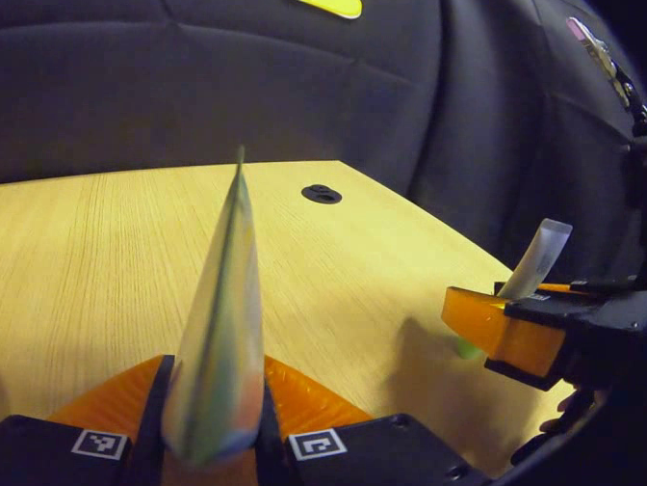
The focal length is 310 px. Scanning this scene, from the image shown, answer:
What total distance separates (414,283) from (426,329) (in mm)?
64

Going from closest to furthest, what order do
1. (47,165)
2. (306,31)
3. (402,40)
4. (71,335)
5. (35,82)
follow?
1. (71,335)
2. (35,82)
3. (47,165)
4. (306,31)
5. (402,40)

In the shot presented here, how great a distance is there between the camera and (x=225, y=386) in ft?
0.301

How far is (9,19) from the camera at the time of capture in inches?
4.11

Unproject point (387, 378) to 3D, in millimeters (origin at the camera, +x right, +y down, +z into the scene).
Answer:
(53, 105, 197)

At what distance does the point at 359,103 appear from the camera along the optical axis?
50.0 cm

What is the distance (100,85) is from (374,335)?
16.28 inches

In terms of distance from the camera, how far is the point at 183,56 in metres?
0.290

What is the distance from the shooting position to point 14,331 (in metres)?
0.122

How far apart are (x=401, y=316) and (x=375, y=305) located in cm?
2.6

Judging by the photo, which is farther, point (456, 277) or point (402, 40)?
point (402, 40)

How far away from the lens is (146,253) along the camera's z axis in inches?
9.37

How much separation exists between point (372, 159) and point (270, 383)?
0.567m

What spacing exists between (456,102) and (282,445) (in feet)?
2.469

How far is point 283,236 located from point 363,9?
0.464 m

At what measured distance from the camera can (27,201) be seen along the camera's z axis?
236 millimetres

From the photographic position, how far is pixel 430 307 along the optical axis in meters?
0.277

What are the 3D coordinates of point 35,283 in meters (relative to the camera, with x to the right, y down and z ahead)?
(-0.218, 0.045, 0.161)

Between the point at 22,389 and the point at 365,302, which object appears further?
the point at 365,302

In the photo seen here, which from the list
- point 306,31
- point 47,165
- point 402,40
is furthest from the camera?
point 402,40

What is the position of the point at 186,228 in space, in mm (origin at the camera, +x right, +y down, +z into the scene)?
(-137, -16, 287)

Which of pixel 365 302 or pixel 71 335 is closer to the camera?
pixel 71 335

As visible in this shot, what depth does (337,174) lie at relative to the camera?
51.2 centimetres
